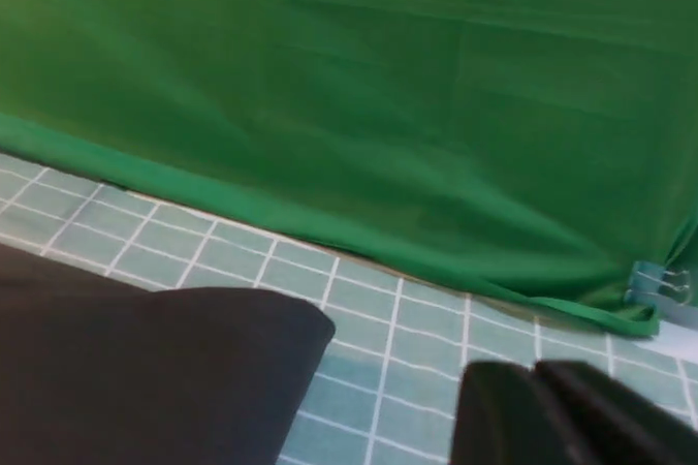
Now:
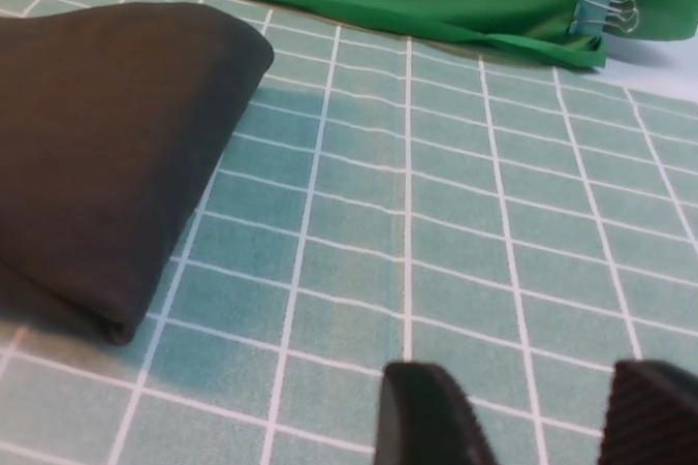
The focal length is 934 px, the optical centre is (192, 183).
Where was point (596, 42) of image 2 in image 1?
[649, 311]
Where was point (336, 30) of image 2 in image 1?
[398, 283]
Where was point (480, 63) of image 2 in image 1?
[536, 327]
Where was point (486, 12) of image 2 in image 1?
[543, 273]
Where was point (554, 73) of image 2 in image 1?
[608, 342]
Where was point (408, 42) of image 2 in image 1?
[467, 301]
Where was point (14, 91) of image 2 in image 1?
[99, 383]
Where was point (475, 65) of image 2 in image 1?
[531, 329]
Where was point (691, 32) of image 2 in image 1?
out of view
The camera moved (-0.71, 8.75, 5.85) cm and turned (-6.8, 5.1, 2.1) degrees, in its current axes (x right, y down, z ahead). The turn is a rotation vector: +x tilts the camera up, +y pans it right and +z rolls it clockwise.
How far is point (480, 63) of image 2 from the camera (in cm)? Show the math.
Match in image 1: (536, 327)
Lens distortion: small
Corrected for the turn = (536, 327) rotated by (6.8, -5.1, -2.1) degrees = (444, 202)
Shift in y = 202 − 63 = 139 px
Pixels from centre = 202 − 183 = 19 px
Depth = (focal length × move down − pixels from centre × move ahead) ÷ shift = (934 × 8.75 − 19 × 5.85) ÷ 139 = (8172.5 − 111.15) ÷ 139 = 8061.35 ÷ 139 = 58.0 cm
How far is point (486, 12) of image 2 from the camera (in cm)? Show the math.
Match in image 1: (543, 273)
Lens distortion: small
Corrected for the turn = (543, 273) rotated by (6.8, -5.1, -2.1) degrees = (451, 150)
Shift in y = 150 − 12 = 138 px
Pixels from centre = 150 − 183 = -33 px
Depth = (focal length × move down − pixels from centre × move ahead) ÷ shift = (934 × 8.75 − (-33) × 5.85) ÷ 138 = (8172.5 − (-193.05)) ÷ 138 = 8365.55 ÷ 138 = 60.6 cm
